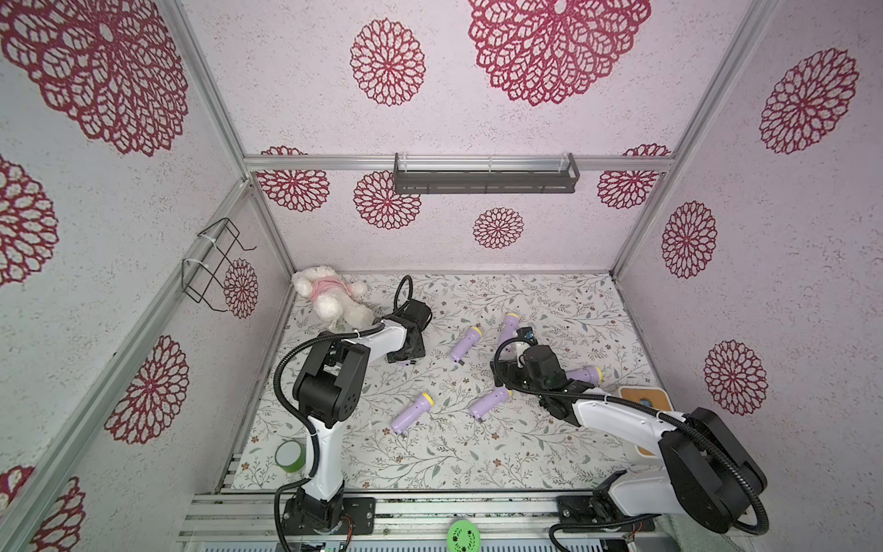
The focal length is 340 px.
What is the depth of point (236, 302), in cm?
94.4
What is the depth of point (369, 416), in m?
0.903
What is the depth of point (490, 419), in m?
0.895
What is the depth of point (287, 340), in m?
1.055
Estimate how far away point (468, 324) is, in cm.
109.6
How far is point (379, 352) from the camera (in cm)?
65.1
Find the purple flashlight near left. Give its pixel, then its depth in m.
(424, 402), 0.889 m
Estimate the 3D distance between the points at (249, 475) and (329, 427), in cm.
42.2
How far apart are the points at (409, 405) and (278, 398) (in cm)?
42.8
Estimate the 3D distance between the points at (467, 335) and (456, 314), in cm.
10.9
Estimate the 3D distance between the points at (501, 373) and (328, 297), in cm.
49.9
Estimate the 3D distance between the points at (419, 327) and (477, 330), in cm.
23.8
